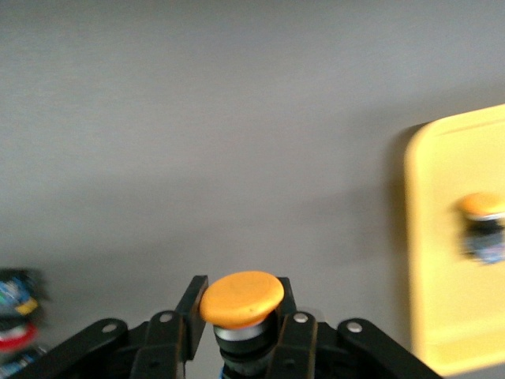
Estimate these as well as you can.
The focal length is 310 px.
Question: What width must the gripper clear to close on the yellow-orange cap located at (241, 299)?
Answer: Approx. 39 mm

